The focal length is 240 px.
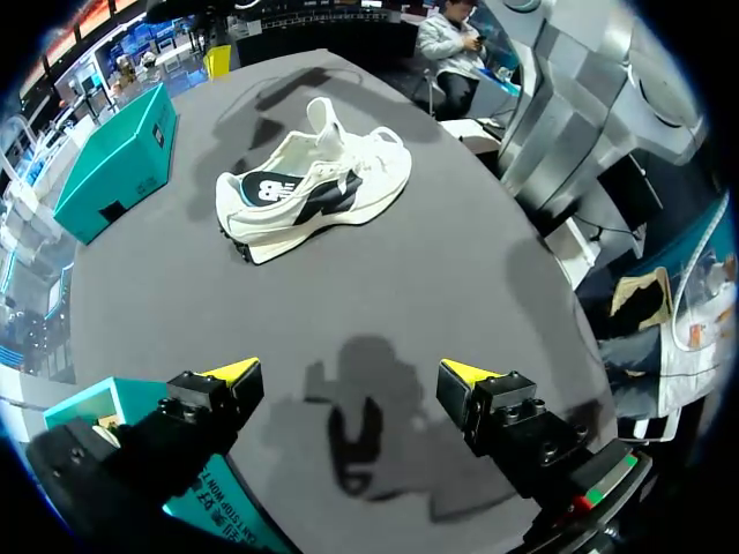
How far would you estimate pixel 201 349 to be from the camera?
0.262 m

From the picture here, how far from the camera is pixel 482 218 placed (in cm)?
36.8

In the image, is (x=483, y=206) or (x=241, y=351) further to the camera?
(x=483, y=206)

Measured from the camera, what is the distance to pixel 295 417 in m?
0.243

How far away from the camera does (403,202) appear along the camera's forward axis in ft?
1.205

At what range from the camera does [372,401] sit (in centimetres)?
25.7

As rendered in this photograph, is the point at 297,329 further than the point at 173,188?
No

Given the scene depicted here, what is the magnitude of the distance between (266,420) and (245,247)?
0.715ft

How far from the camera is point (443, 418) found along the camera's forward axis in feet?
0.822

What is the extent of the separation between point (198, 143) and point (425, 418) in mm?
679

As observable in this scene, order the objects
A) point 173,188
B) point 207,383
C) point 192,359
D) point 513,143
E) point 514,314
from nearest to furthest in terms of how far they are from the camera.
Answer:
1. point 207,383
2. point 192,359
3. point 514,314
4. point 173,188
5. point 513,143

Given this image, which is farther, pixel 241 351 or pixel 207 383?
pixel 241 351

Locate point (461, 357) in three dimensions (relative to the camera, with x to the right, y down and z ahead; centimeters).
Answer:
(12.9, 10.5, 28.2)

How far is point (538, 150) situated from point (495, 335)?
22.47 inches

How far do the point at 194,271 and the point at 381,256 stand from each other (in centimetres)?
27.5

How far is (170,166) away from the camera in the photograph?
384mm

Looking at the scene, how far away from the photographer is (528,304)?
12.39 inches

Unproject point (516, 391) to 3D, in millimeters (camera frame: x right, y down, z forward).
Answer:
(53, 39, 63)

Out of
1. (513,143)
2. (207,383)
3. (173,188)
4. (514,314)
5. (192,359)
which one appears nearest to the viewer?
(207,383)

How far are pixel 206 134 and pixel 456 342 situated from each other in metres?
0.664

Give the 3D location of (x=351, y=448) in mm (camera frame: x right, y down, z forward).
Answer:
(-10, 202, 232)

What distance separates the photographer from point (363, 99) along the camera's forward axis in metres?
0.491

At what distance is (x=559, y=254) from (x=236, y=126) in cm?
102.3
